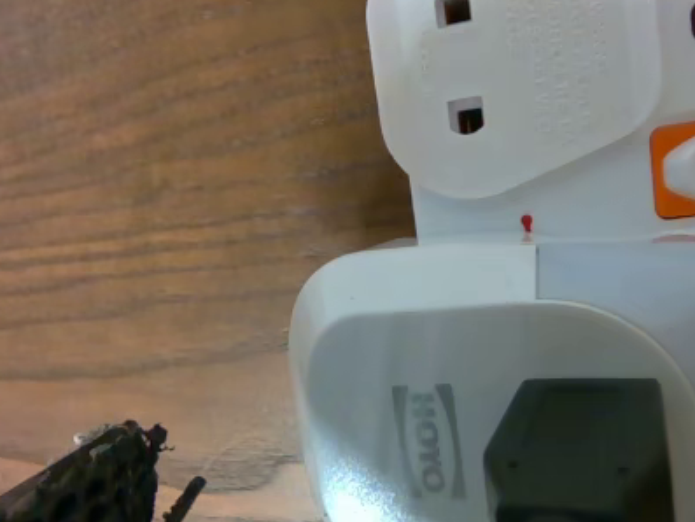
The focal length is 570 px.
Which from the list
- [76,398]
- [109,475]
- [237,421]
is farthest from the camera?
[76,398]

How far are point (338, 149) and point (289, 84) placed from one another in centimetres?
2.0

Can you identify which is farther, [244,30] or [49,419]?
[49,419]

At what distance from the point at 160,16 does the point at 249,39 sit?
0.089ft

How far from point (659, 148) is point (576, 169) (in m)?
0.013

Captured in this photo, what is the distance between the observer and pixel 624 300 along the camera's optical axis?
0.213 feet

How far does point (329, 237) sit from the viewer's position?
0.468ft

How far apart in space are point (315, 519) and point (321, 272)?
99mm

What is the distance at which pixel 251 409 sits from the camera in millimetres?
160

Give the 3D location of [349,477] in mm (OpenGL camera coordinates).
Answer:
(1, -31, -84)

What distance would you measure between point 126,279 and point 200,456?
5.5 centimetres

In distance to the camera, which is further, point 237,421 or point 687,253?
point 237,421

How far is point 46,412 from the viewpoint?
191 millimetres

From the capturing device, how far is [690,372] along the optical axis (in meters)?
0.061

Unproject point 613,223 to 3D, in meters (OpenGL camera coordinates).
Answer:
(0.045, 0.006, -0.091)

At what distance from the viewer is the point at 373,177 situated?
5.33 inches

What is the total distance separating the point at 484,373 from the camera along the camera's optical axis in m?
0.071

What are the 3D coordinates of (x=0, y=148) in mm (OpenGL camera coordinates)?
(-102, 34, -181)

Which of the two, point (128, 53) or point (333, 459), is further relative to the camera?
point (128, 53)

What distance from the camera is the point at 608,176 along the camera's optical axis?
89mm

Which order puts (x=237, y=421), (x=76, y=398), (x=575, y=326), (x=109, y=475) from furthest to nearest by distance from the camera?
(x=76, y=398) → (x=237, y=421) → (x=109, y=475) → (x=575, y=326)

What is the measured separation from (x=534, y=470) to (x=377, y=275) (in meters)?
0.039

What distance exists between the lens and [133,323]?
17.2 centimetres
